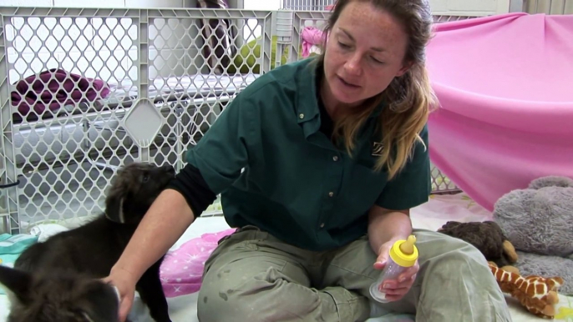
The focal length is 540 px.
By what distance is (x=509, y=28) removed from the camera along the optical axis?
7.22ft

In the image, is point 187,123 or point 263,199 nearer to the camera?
point 263,199

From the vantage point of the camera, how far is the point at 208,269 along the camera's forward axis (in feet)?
4.21

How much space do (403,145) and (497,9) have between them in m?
1.63

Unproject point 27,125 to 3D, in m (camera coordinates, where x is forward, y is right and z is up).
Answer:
(1.77, -0.85, 0.12)

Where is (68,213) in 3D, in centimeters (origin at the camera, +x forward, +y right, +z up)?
(195, -79, -19)

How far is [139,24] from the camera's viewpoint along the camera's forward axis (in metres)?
1.83

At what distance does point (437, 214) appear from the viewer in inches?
82.8

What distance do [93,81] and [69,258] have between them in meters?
0.87

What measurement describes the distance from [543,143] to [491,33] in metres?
0.57

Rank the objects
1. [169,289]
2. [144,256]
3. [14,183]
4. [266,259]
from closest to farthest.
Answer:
1. [144,256]
2. [266,259]
3. [169,289]
4. [14,183]

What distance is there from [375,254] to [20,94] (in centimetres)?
127

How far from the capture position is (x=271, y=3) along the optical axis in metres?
3.88

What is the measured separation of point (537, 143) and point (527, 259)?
1.56 feet

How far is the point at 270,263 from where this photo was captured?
1224 millimetres

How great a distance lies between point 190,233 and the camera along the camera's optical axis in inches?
74.1

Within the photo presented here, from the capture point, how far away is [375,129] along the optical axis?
1.27 meters

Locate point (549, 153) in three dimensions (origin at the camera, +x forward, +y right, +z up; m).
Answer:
(1.87, 0.92, 0.02)

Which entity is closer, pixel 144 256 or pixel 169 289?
pixel 144 256

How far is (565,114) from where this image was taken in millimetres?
1704

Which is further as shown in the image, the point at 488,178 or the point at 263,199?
the point at 488,178

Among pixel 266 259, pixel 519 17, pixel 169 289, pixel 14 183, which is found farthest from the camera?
pixel 519 17

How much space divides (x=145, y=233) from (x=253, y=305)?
269 millimetres
